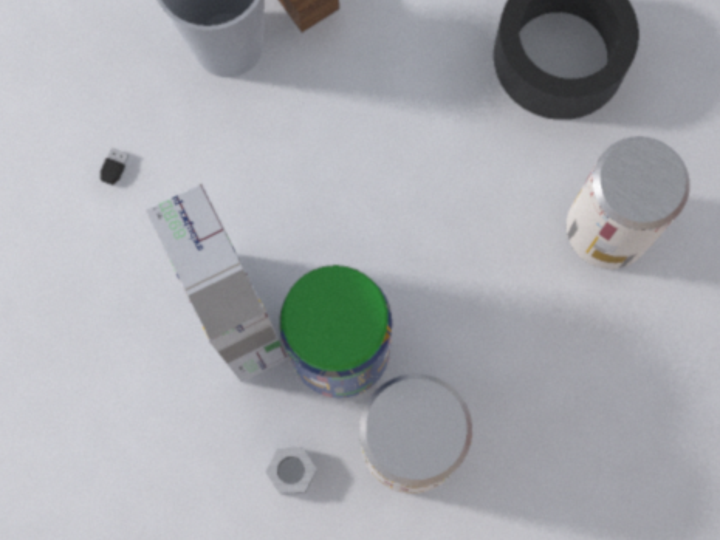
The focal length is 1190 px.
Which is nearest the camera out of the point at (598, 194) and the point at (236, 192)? point at (598, 194)
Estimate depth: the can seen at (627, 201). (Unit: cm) 79.2
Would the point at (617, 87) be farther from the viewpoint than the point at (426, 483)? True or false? true
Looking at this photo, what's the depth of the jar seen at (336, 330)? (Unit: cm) 76.4
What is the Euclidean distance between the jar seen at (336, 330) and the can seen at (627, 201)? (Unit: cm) 21.4
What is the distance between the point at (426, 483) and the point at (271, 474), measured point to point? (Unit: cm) 14.1
